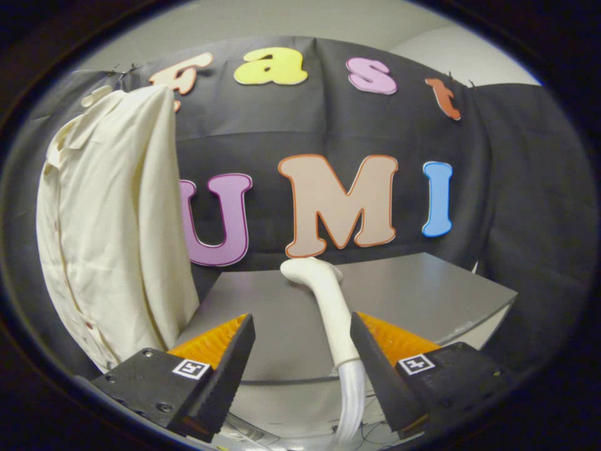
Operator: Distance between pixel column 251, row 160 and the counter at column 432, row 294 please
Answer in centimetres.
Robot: 52.3
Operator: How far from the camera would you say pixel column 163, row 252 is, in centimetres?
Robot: 19.4
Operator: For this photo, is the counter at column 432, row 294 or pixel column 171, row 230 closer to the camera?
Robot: pixel column 171, row 230
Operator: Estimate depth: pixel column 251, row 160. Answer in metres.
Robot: 0.495
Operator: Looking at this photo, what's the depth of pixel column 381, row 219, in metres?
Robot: 0.583
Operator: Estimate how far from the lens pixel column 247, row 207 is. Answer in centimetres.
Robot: 52.0
